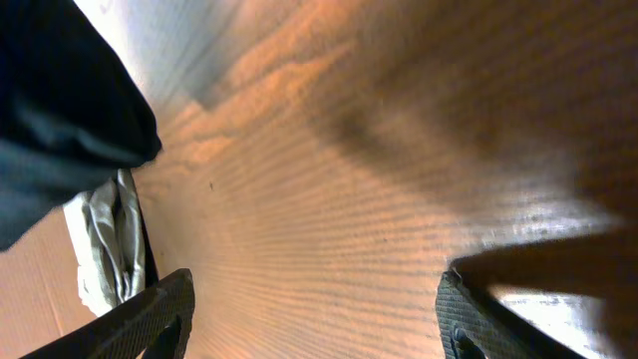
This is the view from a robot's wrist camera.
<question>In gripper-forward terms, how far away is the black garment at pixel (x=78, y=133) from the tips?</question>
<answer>~5.2 cm.</answer>
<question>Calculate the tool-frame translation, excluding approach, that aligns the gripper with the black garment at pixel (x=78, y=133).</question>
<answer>Left: 9.6 cm and up: 3.4 cm.</answer>
